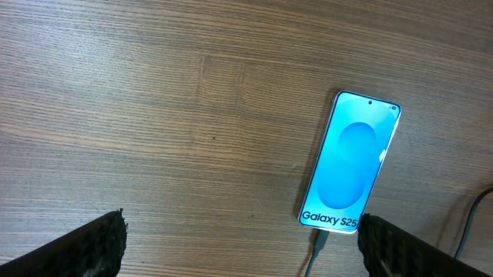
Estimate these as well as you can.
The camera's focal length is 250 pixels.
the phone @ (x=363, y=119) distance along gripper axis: 0.157 meters
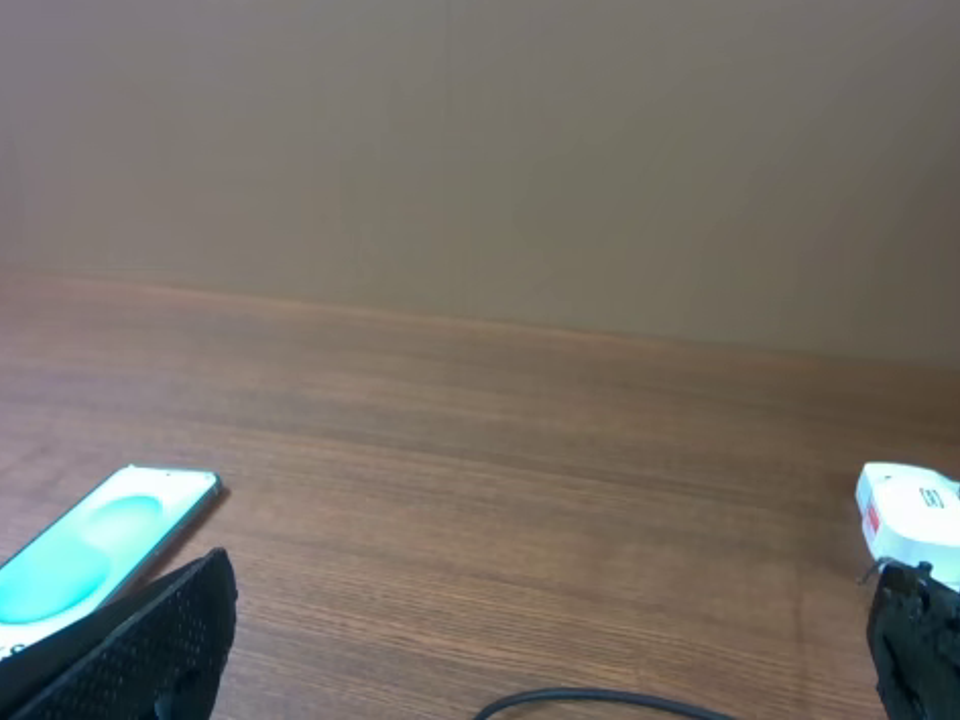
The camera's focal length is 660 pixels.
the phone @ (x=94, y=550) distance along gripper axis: 0.194 meters
